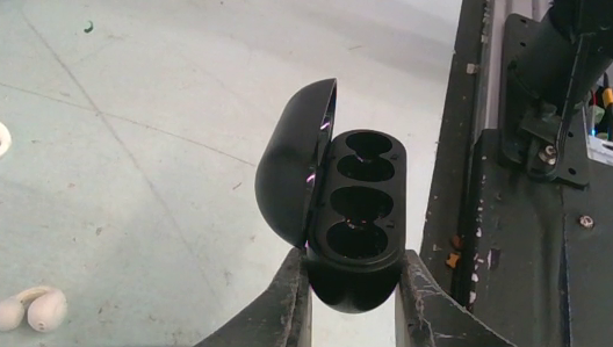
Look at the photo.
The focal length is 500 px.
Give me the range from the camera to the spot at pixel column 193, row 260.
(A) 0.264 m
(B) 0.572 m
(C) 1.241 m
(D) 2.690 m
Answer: (A) 0.264 m
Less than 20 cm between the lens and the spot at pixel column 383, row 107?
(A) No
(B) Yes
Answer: (A) No
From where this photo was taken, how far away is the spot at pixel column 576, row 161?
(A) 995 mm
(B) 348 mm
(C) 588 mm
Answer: (B) 348 mm
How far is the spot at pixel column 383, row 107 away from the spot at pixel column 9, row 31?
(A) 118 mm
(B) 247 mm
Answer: (B) 247 mm
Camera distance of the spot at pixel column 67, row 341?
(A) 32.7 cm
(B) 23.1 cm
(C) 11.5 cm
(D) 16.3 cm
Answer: (B) 23.1 cm
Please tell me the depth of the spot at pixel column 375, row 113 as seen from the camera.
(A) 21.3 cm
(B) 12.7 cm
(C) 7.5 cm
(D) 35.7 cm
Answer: (D) 35.7 cm
